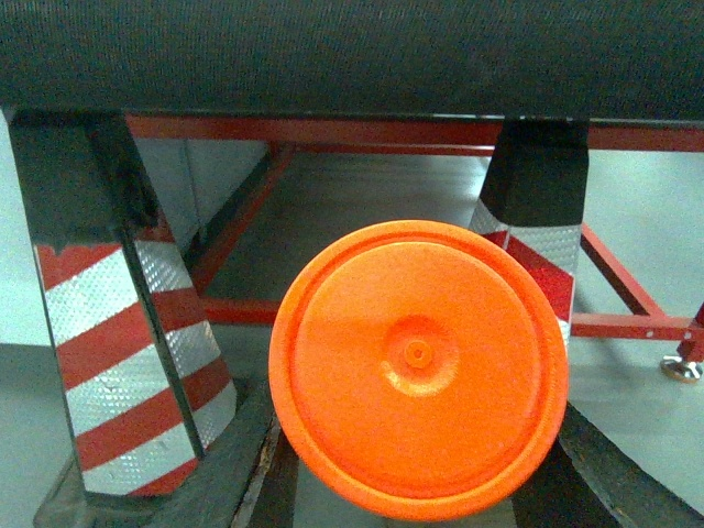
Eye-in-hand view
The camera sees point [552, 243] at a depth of 54.4 cm.
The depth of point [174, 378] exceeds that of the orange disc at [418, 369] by 51.6 cm.
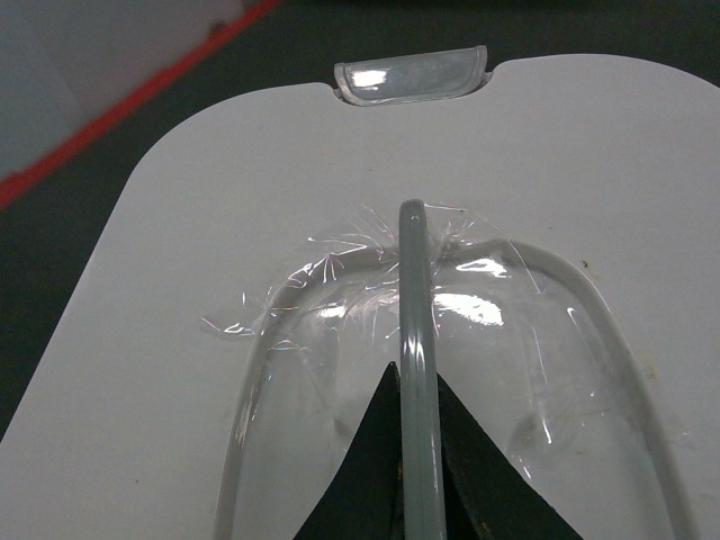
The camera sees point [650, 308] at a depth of 11.7 cm.
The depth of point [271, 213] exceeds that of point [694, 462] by 6.1 cm.
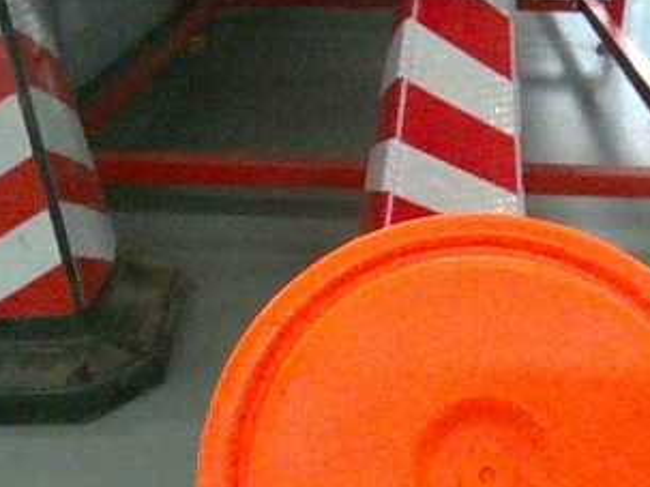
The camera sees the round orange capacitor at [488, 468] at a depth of 6.7 cm.
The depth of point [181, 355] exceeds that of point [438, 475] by 108.9 cm.
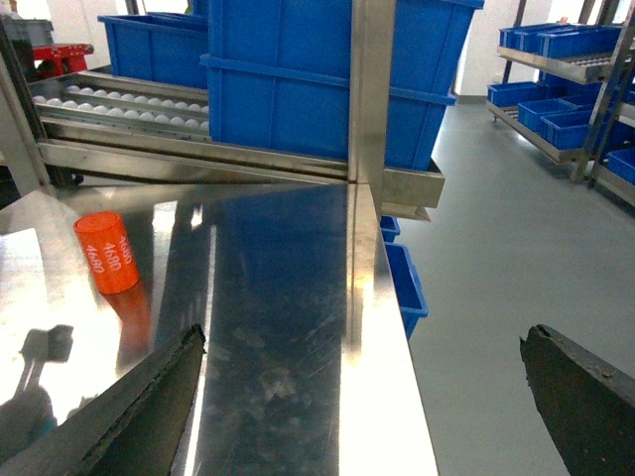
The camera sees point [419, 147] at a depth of 78.7 cm.
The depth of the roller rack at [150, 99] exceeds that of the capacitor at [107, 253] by 68.1 cm.
